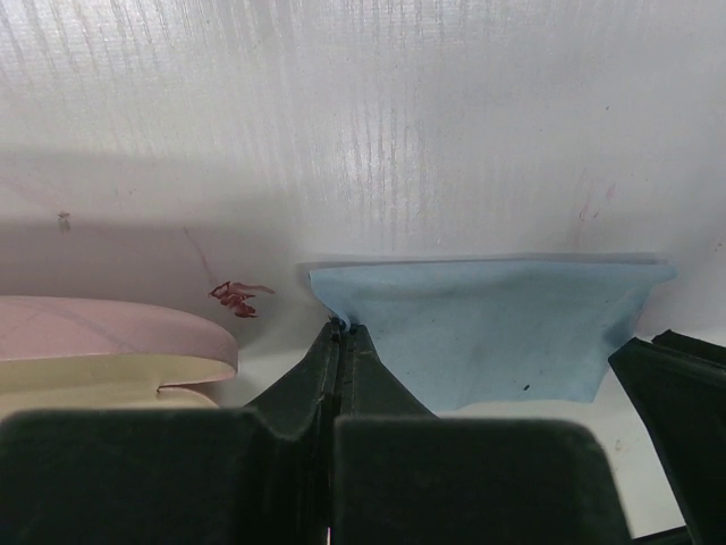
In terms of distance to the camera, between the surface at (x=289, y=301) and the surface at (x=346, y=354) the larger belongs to the surface at (x=289, y=301).
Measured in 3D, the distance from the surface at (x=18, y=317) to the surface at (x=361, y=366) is 68 mm.
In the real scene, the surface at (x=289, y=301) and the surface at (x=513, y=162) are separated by 80 mm, point to point.
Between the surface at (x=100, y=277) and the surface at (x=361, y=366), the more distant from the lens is the surface at (x=100, y=277).
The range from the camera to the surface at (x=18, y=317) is 81 mm.
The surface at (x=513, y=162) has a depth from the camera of 132 mm.
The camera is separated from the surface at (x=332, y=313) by 147 mm.
